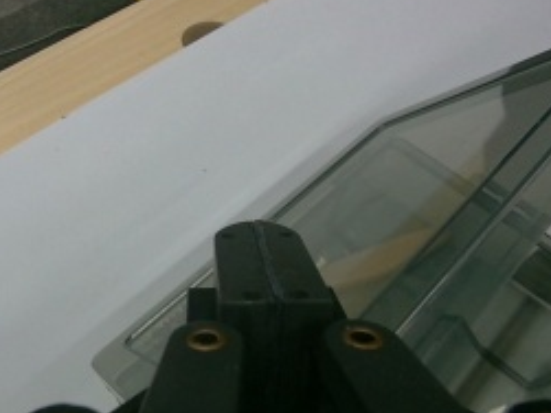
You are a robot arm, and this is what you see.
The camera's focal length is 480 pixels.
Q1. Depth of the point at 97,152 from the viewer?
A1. I'd estimate 0.297 m.

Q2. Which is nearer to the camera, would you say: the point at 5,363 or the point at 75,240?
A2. The point at 5,363, I think.

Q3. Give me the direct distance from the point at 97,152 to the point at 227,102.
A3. Roughly 0.097 m in a straight line.

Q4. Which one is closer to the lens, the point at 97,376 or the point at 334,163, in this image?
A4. Should be the point at 97,376.

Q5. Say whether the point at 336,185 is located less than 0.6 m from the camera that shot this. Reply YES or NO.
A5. YES

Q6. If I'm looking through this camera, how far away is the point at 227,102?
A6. Close to 0.336 m.

